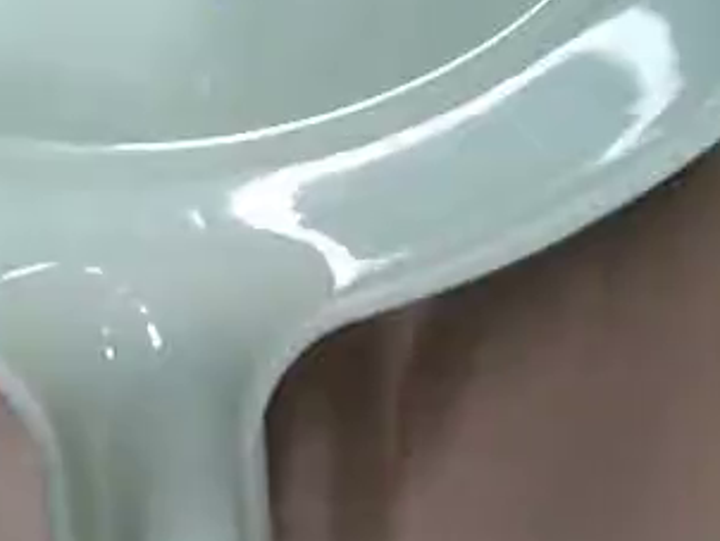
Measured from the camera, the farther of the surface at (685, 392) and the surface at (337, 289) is the surface at (685, 392).
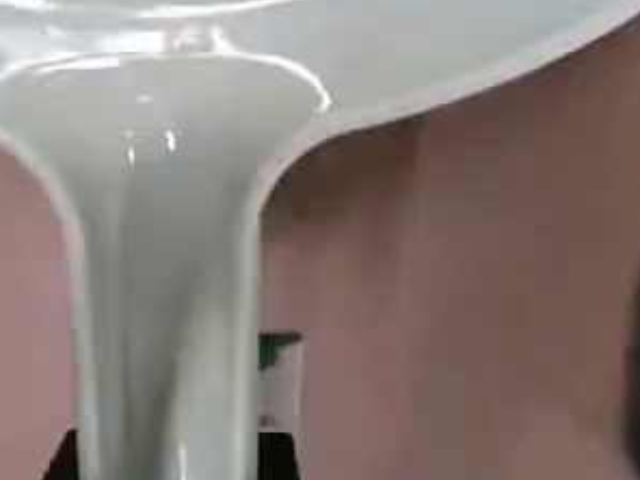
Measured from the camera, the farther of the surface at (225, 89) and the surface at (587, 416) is the surface at (587, 416).
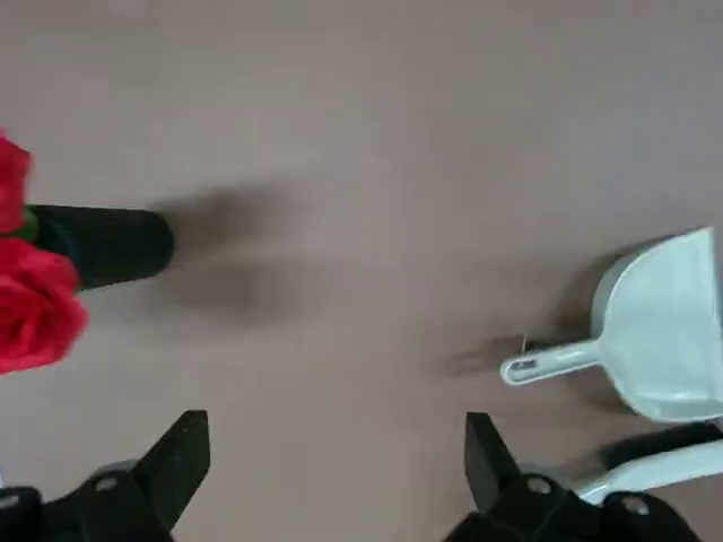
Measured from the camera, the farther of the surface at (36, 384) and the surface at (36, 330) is the surface at (36, 384).
